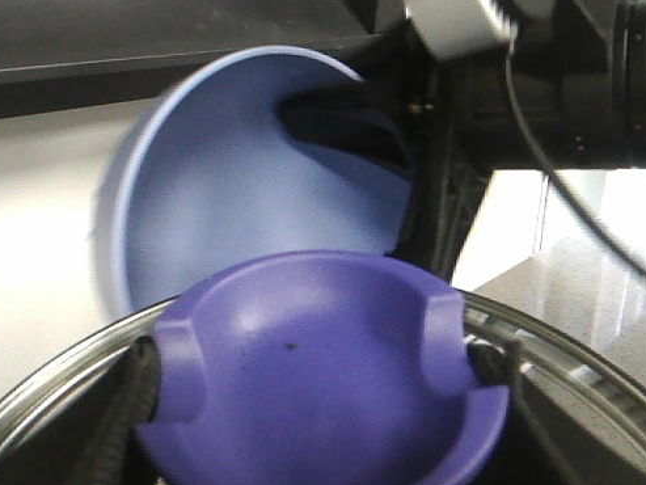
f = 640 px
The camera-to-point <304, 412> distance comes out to 11.3 cm.
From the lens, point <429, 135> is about 24.4 cm away.
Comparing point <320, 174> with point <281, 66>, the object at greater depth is point <320, 174>.
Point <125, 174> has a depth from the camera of 20.7 cm.
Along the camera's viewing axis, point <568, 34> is 20.8 cm out.
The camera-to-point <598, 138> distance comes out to 22.7 cm.
